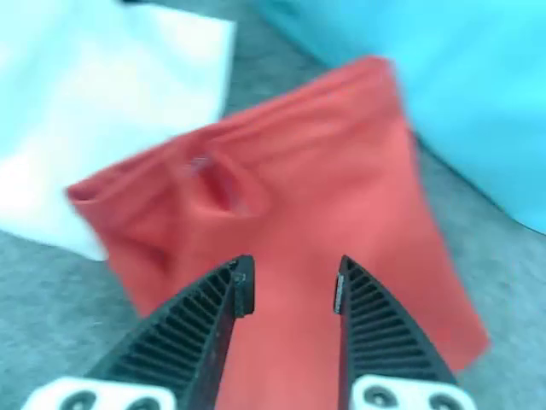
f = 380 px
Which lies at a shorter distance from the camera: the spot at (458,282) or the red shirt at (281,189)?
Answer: the red shirt at (281,189)
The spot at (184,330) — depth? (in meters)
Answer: approx. 0.095 meters
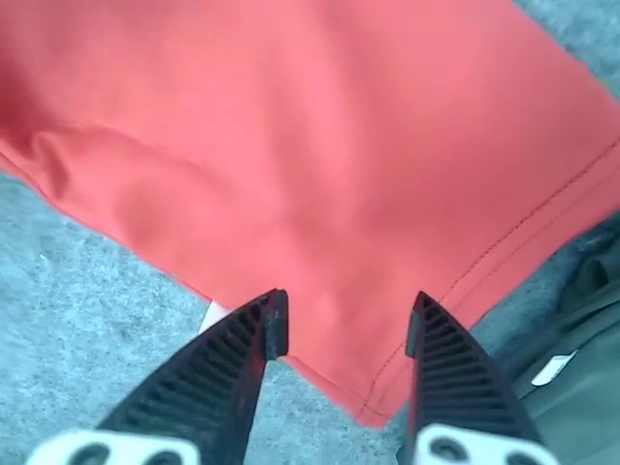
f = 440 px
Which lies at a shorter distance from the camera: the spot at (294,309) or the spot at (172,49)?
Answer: the spot at (172,49)
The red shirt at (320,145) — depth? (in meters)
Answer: approx. 0.157 meters
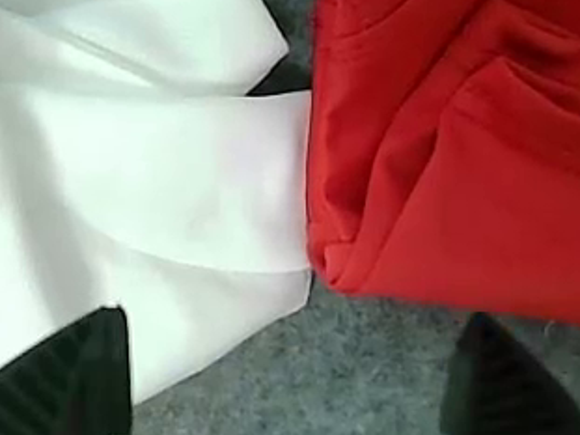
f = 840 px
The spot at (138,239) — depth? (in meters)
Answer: approx. 0.202 meters
